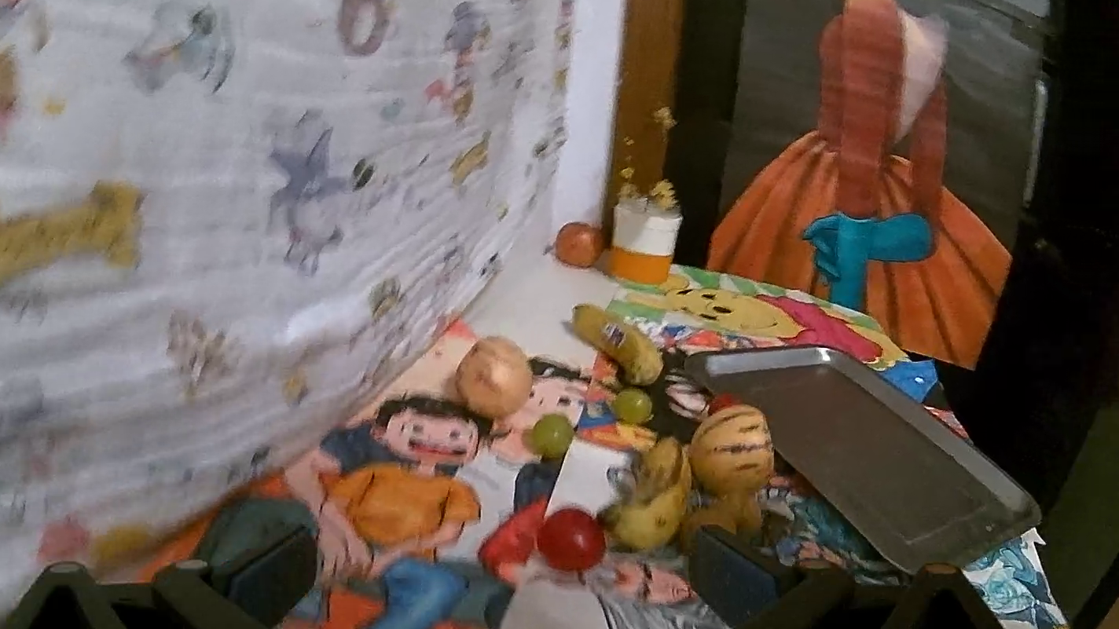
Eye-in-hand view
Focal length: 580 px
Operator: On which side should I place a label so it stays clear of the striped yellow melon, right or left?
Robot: left
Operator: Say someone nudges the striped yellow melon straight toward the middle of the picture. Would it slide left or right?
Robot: left
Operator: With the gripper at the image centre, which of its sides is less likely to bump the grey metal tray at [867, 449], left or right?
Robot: left
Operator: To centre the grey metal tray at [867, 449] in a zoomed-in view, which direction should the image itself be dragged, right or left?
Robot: left
